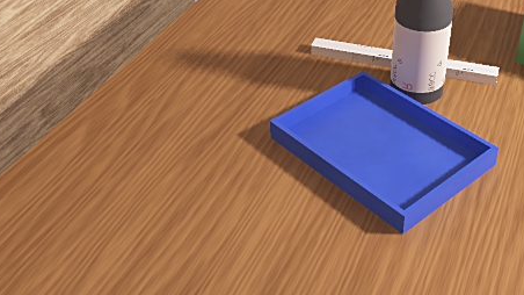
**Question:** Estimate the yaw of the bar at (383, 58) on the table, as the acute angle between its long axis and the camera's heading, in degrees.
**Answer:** 66

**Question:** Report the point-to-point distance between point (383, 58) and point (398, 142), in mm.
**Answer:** 138

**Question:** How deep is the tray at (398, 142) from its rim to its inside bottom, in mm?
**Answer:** 15

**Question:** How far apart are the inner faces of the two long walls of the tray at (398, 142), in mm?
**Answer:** 116

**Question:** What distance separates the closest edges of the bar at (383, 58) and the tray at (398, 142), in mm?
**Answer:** 45

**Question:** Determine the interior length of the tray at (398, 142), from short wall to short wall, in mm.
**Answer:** 159

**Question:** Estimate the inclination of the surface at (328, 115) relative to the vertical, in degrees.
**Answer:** 90

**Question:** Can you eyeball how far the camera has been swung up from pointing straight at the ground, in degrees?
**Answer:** 50

